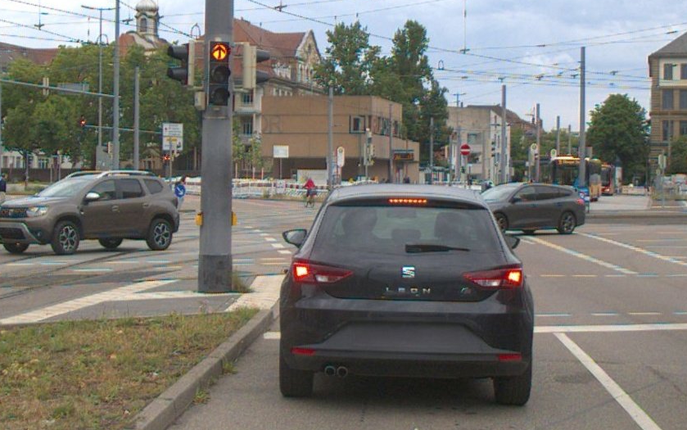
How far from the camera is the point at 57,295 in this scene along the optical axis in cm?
1722

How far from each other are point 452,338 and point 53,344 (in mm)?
3927

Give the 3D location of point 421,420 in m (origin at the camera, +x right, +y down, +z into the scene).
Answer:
(0.49, 1.25, 8.48)

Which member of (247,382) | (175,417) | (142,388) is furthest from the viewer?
(247,382)

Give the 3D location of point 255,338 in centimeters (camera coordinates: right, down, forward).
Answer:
(-81, 108, 1210)

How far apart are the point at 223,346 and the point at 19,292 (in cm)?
792

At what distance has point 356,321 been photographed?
8.55 m

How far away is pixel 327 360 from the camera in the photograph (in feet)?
28.4

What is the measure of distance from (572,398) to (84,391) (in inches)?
134

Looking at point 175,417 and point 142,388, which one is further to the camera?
point 142,388

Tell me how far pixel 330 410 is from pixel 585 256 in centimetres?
2016

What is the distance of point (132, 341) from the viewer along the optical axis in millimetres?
10868

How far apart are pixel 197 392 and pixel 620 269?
56.1ft

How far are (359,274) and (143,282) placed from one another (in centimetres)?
1096

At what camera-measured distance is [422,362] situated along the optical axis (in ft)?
28.2

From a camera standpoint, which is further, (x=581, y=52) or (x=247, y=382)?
(x=581, y=52)

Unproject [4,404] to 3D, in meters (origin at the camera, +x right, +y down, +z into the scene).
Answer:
(-2.09, 1.11, 8.11)

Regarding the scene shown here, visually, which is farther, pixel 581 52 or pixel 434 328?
pixel 581 52

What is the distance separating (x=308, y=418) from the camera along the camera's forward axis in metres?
8.28

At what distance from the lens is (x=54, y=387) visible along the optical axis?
8.65m

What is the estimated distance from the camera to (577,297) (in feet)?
59.4

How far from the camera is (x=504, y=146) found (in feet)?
226

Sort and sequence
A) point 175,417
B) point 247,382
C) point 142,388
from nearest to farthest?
point 175,417
point 142,388
point 247,382
